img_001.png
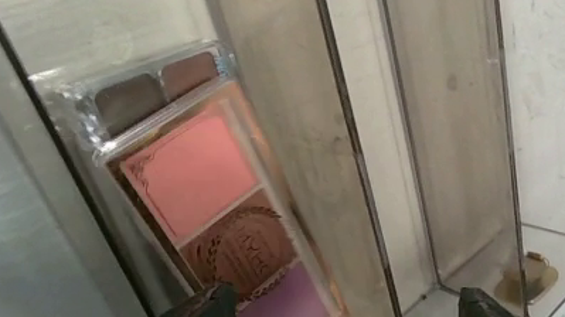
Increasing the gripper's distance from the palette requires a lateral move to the right.
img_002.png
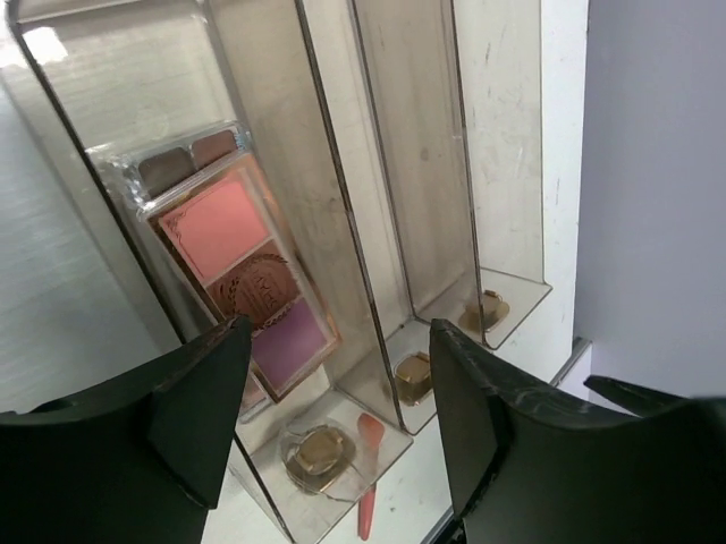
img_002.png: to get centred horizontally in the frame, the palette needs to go right.
